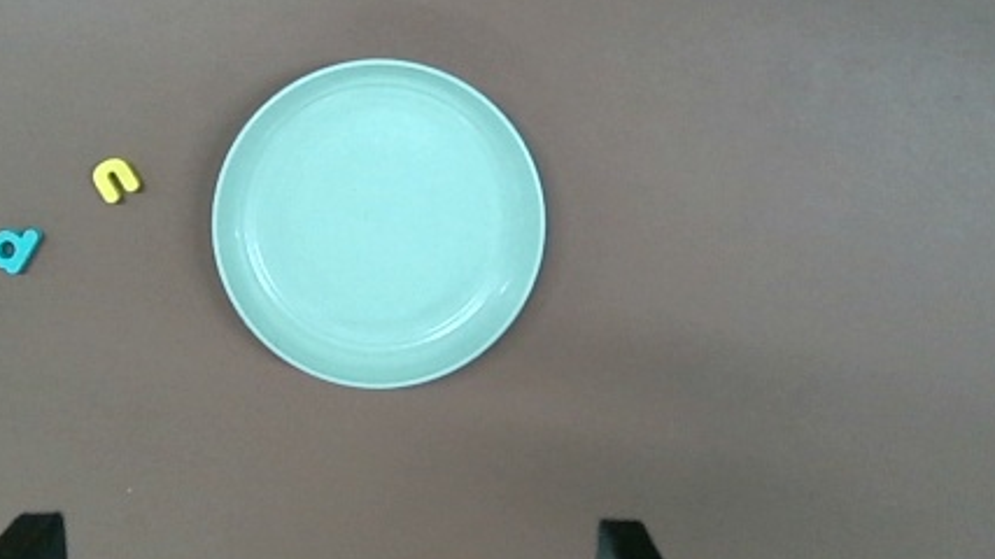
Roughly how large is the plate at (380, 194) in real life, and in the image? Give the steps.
Actual span: about 19.9 cm
Edge pixels: (213, 224), (544, 224)
Span in pixels = 544 - 213 = 331 px
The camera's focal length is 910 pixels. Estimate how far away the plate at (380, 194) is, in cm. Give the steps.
Distance from the camera = focal length * actual span / span in pixels = 910 * 19.9 / 331 = 54.7 cm
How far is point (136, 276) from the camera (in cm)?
56.7
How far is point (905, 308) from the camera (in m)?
0.58
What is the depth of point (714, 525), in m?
0.59
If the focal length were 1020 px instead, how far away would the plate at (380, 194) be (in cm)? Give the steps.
Distance from the camera = focal length * actual span / span in pixels = 1020 * 19.9 / 331 = 61.3 cm
